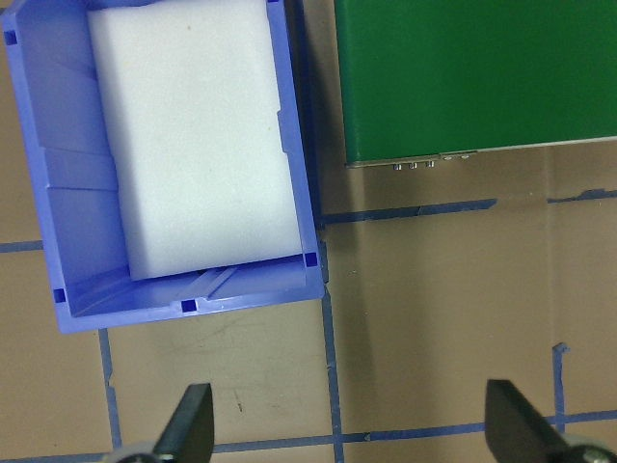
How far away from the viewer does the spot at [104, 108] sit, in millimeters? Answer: Close to 422 mm.
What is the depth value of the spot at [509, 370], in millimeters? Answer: Estimated at 471 mm.
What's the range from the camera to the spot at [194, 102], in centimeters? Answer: Close to 42.2 cm.
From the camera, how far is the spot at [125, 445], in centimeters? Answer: Depth: 48.9 cm.
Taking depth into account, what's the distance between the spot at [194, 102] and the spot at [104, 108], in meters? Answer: Close to 0.085 m.
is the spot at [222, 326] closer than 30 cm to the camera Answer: No
